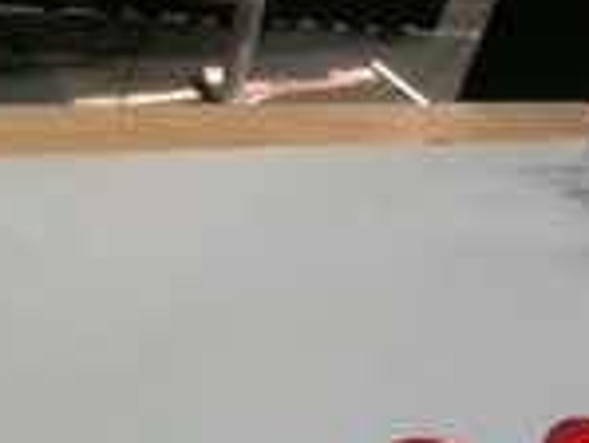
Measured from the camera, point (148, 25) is 237 cm away.
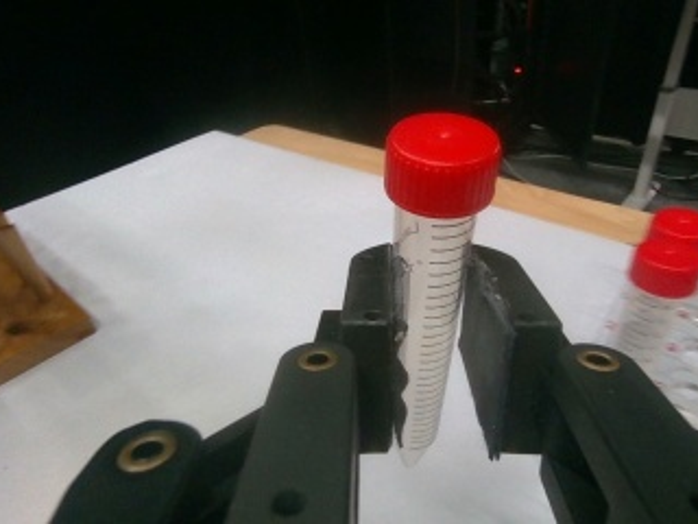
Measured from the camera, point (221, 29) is 131 cm away.
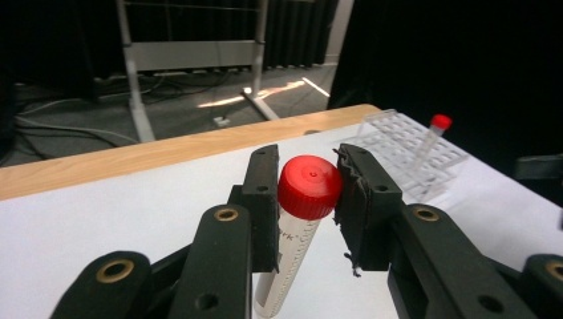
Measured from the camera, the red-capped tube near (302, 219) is 10 cm away.
